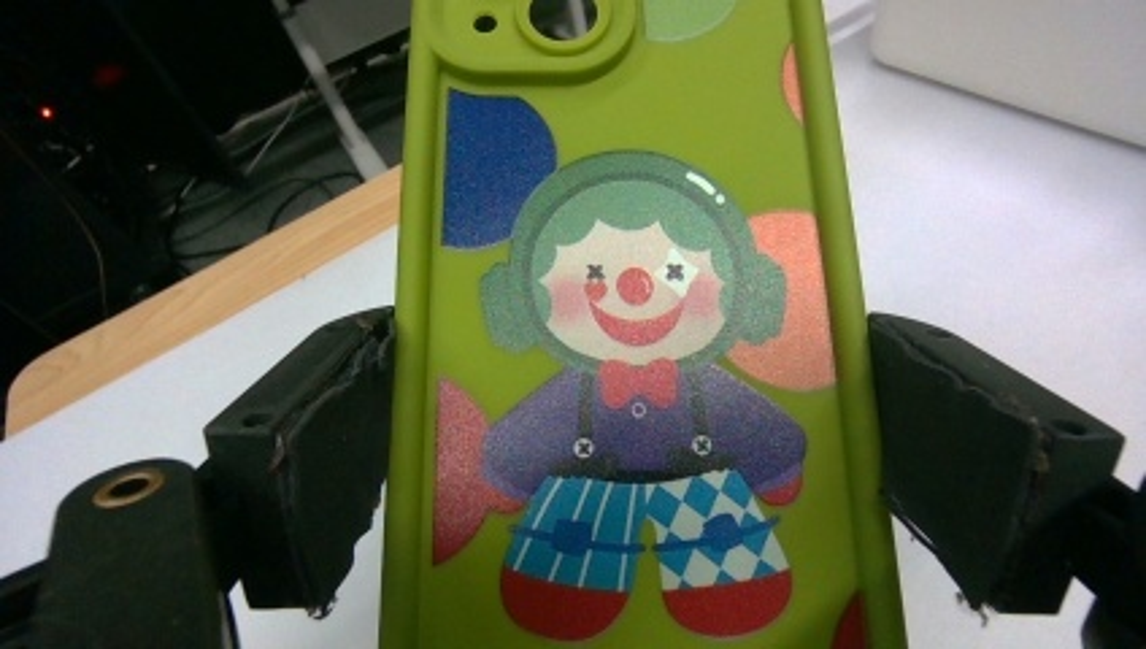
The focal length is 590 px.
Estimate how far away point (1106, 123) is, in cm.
29.5
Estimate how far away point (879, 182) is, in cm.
31.3
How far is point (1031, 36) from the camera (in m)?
0.30
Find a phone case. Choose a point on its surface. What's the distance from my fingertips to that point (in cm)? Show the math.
Where the fingertips would meet: at (623, 364), depth ≈ 11.4 cm
Phone case: at (633, 507), depth ≈ 7.9 cm
Ahead = object depth - fingertip depth = 7.9 - 11.4 = -3.5 cm
Right of the fingertips ≈ -0.1 cm
Down from the fingertips ≈ 1.7 cm
Total distance = √(ahead² + right² + down²) = √((-3.5)² + (-0.1)² + 1.7²) = 3.9 cm
